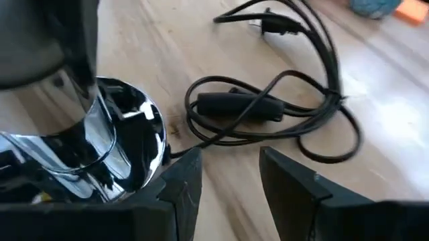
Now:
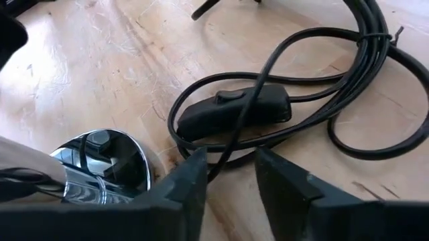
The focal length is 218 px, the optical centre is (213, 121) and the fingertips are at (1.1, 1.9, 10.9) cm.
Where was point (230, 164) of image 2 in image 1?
[223, 141]
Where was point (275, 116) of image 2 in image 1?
[265, 117]
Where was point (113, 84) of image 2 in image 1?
[114, 42]
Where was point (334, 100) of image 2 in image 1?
[305, 123]
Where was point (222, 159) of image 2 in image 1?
[216, 137]
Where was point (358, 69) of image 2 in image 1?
[324, 110]
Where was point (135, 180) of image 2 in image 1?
[148, 130]
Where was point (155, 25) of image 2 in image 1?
[163, 8]
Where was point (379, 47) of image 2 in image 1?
[337, 101]
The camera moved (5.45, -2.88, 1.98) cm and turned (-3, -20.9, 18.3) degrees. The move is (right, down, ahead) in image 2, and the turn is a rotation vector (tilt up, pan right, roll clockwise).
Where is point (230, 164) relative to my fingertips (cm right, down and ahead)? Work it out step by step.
In image 1: (223, 141)
Lens distortion: small
Corrected for the turn = (223, 141) rotated by (3, 20.9, -18.3) degrees = (311, 113)
Parallax in x = 311 - 230 = 81 px
Pixels from centre = 311 - 213 = 98 px
Depth = (focal length * move right - pixels from centre * move ahead) / parallax = (218 * 5.45 - 98 * 1.98) / 81 = (1188.1 - 194.04) / 81 = 994.06 / 81 = 12.3 cm
Right of the camera = (x - centre x) * depth / focal length = (230 - 213) * 12.3 / 218 = 1.0 cm
Down from the camera = (y - centre y) * depth / focal length = (164 - 121) * 12.3 / 218 = 2.4 cm
From the fingertips = (right, down, depth) - fingertips = (1.0, 2.4, 12.3) - (1.1, 1.9, 10.9) = (-0.1, 0.5, 1.4) cm
Would closing now pinch that exact spot? maybe
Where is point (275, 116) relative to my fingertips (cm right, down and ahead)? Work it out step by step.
In image 1: (265, 117)
Lens distortion: small
Corrected for the turn = (265, 117) rotated by (3, 20.9, -18.3) degrees = (354, 71)
Parallax in x = 354 - 275 = 79 px
Pixels from centre = 354 - 213 = 141 px
Depth = (focal length * move right - pixels from centre * move ahead) / parallax = (218 * 5.45 - 141 * 1.98) / 79 = (1188.1 - 279.18) / 79 = 908.92 / 79 = 11.5 cm
Right of the camera = (x - centre x) * depth / focal length = (275 - 213) * 11.5 / 218 = 3.3 cm
Down from the camera = (y - centre y) * depth / focal length = (116 - 121) * 11.5 / 218 = -0.3 cm
From the fingertips = (right, down, depth) - fingertips = (3.3, -0.3, 11.5) - (1.1, 1.9, 10.9) = (2.2, -2.2, 0.6) cm
Would closing now pinch that exact spot? maybe
